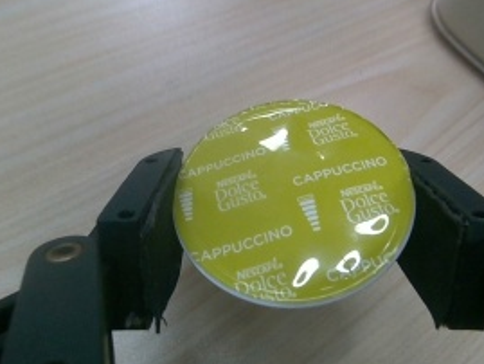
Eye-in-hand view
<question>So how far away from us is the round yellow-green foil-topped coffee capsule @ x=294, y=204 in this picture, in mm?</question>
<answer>78 mm or so.</answer>
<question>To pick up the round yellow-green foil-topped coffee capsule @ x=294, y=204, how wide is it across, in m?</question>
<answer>Looks like 0.049 m.</answer>
